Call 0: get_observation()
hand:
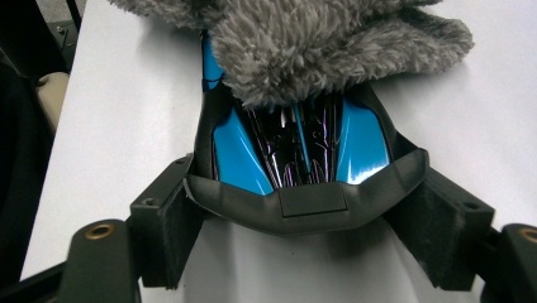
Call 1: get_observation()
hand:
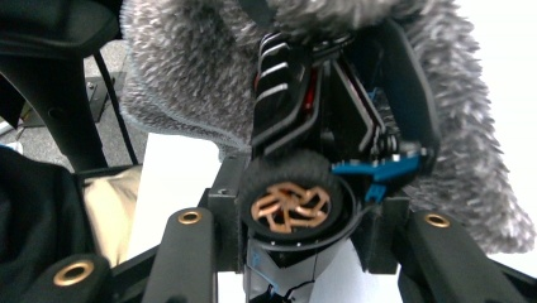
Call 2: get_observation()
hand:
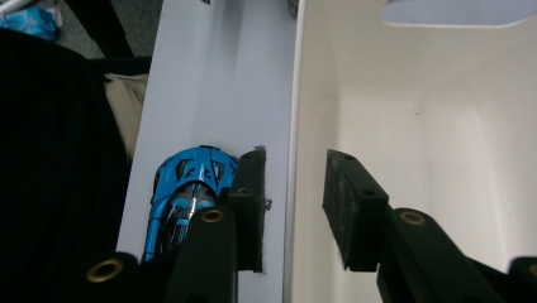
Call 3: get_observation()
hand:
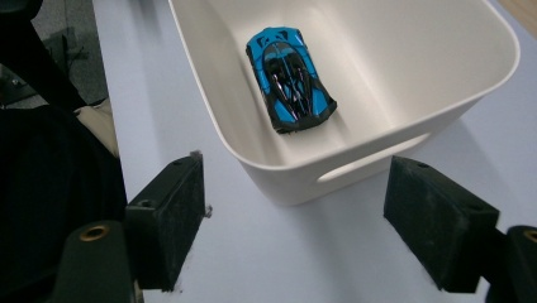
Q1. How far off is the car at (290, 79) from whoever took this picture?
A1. About 0.292 meters.

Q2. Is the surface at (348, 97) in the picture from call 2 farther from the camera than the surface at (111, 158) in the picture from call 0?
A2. Yes.

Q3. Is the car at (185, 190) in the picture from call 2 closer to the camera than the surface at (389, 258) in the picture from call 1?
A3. No.

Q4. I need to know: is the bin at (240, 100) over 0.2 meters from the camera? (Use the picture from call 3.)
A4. Yes.

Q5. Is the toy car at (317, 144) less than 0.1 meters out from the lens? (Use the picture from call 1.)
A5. Yes.

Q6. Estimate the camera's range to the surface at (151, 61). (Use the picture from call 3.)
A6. About 0.369 meters.

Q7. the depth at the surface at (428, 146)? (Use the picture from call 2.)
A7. About 0.237 meters.

